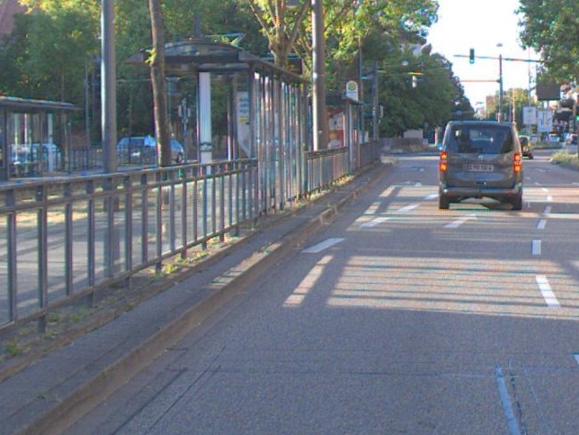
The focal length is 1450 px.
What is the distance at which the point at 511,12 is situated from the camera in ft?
217

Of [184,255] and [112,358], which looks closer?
[112,358]

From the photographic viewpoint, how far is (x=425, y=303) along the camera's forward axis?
13324mm

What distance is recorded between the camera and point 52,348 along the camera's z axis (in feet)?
30.5

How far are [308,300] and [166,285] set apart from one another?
1.36 metres

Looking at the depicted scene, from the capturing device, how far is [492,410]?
8.18 metres

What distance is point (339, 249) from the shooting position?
1936 centimetres

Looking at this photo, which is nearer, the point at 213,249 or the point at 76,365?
the point at 76,365

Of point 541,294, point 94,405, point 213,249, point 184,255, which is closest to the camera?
point 94,405

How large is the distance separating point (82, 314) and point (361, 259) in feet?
25.1

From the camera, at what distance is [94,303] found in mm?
11384

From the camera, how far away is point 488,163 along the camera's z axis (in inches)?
1203

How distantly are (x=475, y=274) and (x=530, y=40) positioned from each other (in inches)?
2041

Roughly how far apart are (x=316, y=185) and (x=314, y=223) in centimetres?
896

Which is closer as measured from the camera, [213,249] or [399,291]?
[399,291]

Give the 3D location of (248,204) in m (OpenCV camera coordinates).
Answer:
(-0.57, -0.17, 20.72)

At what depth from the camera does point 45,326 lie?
1004 cm

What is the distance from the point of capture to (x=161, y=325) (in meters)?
10.8

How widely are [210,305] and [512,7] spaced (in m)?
55.8

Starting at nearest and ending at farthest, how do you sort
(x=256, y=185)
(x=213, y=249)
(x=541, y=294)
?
1. (x=541, y=294)
2. (x=213, y=249)
3. (x=256, y=185)

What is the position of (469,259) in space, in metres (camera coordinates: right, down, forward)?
(2.23, 0.50, 17.96)

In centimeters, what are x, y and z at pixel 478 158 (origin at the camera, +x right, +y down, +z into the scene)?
(401, -119, 3065)

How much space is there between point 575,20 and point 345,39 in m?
9.06
